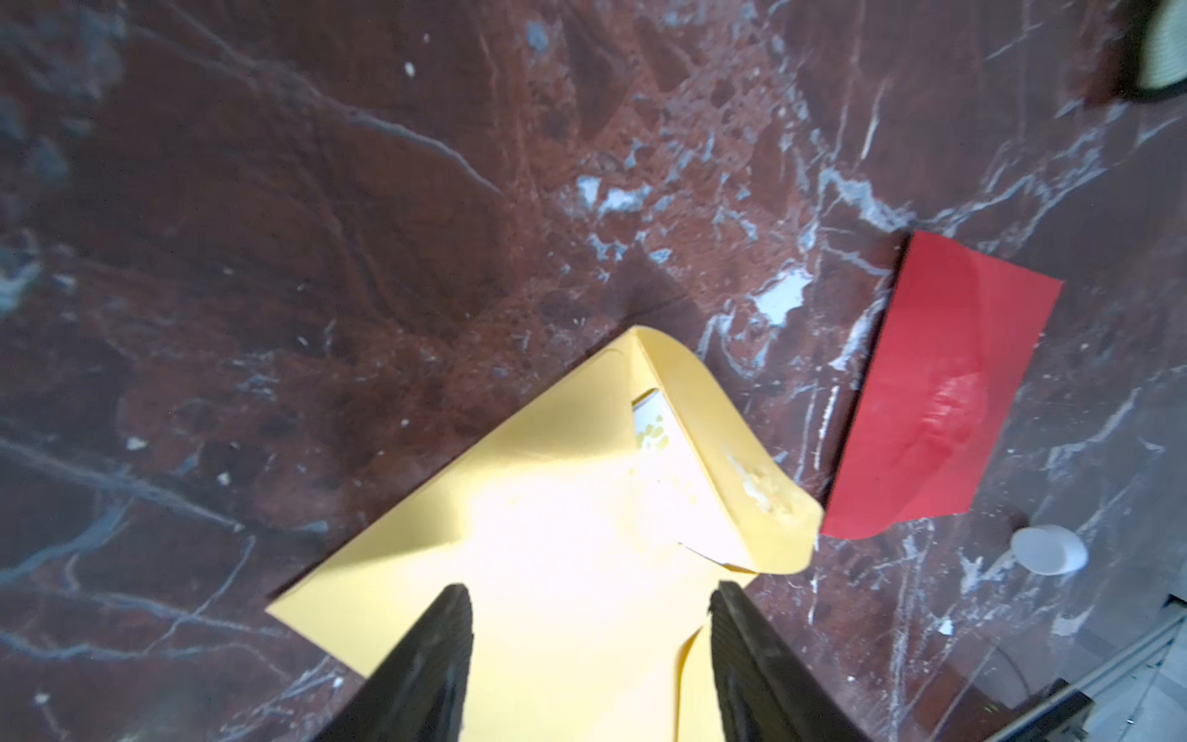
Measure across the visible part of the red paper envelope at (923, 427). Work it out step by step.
True size ≈ 10.7 cm
Edge pixels: (885, 529), (988, 257)
Apparent size = √((988 - 885)² + (529 - 257)²) = 291 px
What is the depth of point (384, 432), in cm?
9.9
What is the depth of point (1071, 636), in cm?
33.7
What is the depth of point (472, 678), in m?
0.124
